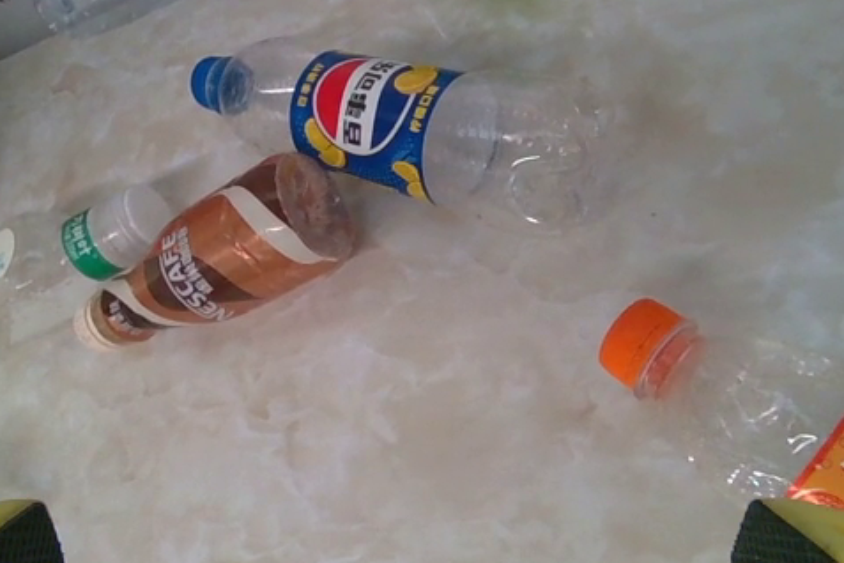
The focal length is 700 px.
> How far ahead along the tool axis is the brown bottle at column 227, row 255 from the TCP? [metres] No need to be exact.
0.21 m
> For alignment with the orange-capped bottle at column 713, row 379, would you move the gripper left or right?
right
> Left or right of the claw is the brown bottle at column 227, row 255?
left
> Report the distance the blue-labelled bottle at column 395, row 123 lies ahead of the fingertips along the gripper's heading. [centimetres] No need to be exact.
21 cm
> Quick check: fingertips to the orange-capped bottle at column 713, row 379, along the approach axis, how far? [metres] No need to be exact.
0.14 m
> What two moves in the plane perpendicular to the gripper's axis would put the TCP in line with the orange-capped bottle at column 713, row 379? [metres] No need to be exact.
0.11 m right, 0.07 m down
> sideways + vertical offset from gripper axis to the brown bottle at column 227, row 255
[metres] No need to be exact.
0.07 m left, 0.05 m down
